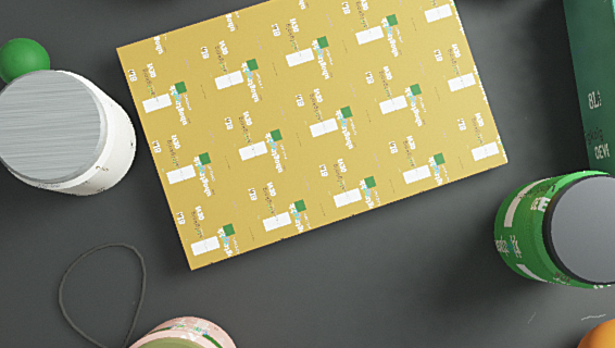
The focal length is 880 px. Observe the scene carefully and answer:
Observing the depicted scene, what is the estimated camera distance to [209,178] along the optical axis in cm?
63.8

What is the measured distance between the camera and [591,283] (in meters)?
0.536

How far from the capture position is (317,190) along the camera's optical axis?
64.0cm

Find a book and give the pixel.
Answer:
[312,108]

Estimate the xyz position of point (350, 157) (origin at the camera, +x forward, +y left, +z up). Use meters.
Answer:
(0.642, -0.031, 0.012)

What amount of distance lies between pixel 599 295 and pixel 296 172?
0.832ft

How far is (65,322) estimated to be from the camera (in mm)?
651

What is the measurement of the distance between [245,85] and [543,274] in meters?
0.251

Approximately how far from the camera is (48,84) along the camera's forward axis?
555 millimetres

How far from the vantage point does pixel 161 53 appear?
64.3cm

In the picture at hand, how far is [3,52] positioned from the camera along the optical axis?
0.631 m

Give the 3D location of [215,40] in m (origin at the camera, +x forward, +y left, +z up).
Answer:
(0.645, 0.066, 0.096)

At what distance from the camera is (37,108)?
1.818 ft

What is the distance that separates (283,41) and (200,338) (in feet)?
0.739
